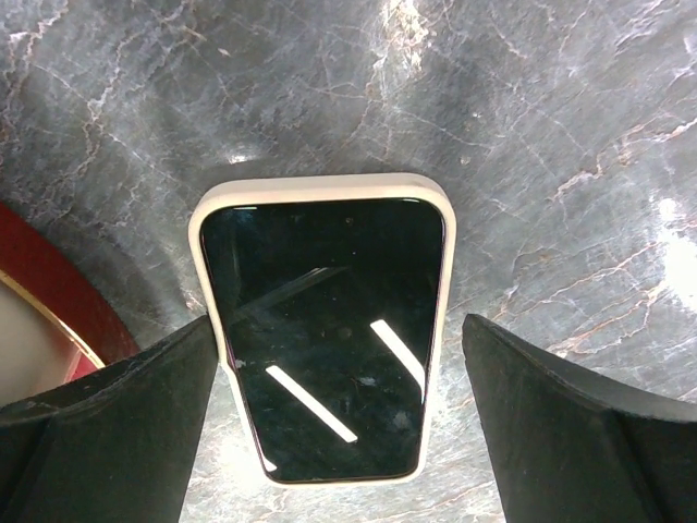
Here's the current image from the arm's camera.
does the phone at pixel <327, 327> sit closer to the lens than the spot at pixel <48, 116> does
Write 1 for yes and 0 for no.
0

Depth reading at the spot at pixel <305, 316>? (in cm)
13.8 cm.

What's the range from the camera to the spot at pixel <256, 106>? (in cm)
11.0 cm.

